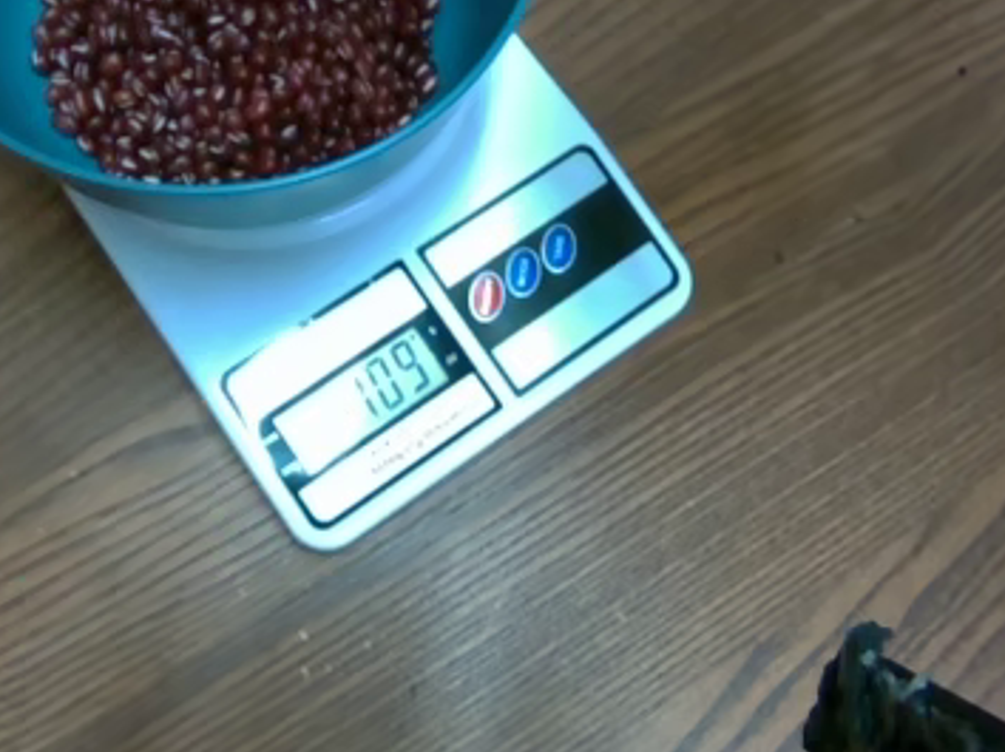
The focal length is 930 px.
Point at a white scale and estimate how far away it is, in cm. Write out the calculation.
Pixel: (379, 327)
Edges: (194, 380), (583, 120)
Span in pixels = √((583 - 194)² + (380 - 120)²) = 468 px
Actual span ≈ 15.0 cm
Depth = focal length · actual span / span in pixels = 930 · 15.0 / 468 = 29.8 cm
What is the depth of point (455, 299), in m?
0.287
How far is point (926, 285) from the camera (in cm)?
31.6
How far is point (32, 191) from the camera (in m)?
0.311
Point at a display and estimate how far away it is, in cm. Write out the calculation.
Pixel: (373, 393)
Edges: (291, 447), (430, 353)
Span in pixels = √((430 - 291)² + (447 - 353)²) = 168 px
Actual span ≈ 5.1 cm
Depth = focal length · actual span / span in pixels = 930 · 5.1 / 168 = 28.2 cm
